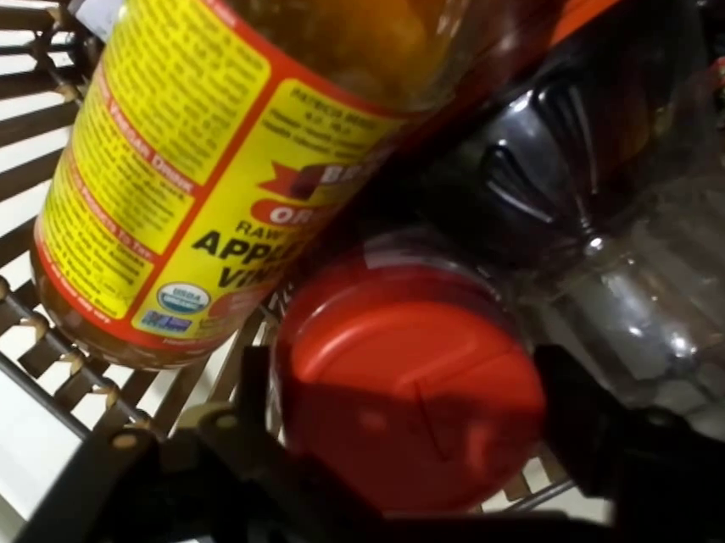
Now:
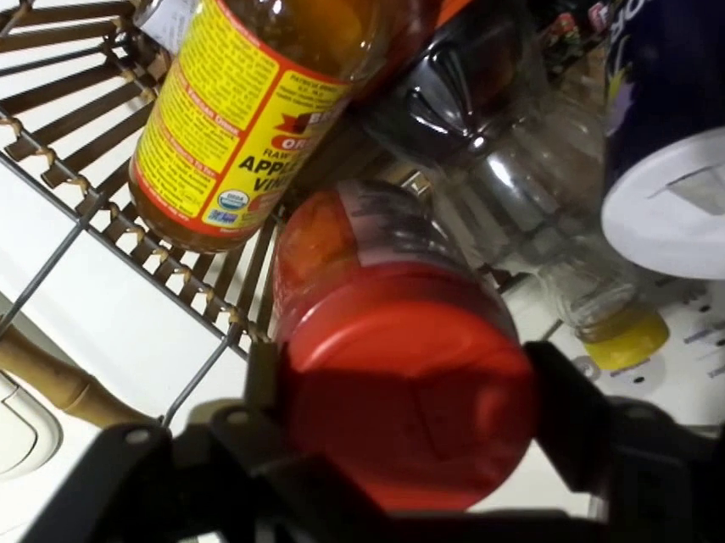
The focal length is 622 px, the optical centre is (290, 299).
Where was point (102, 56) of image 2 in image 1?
[29, 60]
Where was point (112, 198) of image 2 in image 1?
[1, 270]
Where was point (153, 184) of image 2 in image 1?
[56, 259]
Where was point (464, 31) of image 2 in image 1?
[592, 57]
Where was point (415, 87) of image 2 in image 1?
[500, 141]
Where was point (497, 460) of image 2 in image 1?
moved
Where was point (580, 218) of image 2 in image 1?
out of view
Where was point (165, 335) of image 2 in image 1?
hidden
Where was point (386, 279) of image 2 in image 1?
moved
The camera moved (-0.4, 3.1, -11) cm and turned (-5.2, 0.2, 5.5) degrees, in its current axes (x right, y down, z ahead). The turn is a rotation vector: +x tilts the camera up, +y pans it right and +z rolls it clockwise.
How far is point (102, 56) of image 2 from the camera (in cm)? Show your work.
In image 1: (29, 60)
Lens distortion: small
Corrected for the turn = (29, 60) rotated by (5.2, -0.2, -5.5) degrees = (-9, 20)
Shift in x = -9 − 102 = -111 px
Pixels from centre = -9 − 290 = -299 px
Depth = (focal length × move right − pixels from centre × move ahead) ÷ shift = (622 × (-0.4) − (-299) × (-11)) ÷ (-111) = (-248.8 − 3289) ÷ (-111) = -3537.8 ÷ (-111) = 31.9 cm
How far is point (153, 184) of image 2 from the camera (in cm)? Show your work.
In image 1: (56, 259)
Lens distortion: small
Corrected for the turn = (56, 259) rotated by (5.2, -0.2, -5.5) degrees = (46, 225)
Shift in x = 46 − 153 = -107 px
Pixels from centre = 46 − 290 = -244 px
Depth = (focal length × move right − pixels from centre × move ahead) ÷ shift = (622 × (-0.4) − (-244) × (-11)) ÷ (-107) = (-248.8 − 2684) ÷ (-107) = -2932.8 ÷ (-107) = 27.4 cm
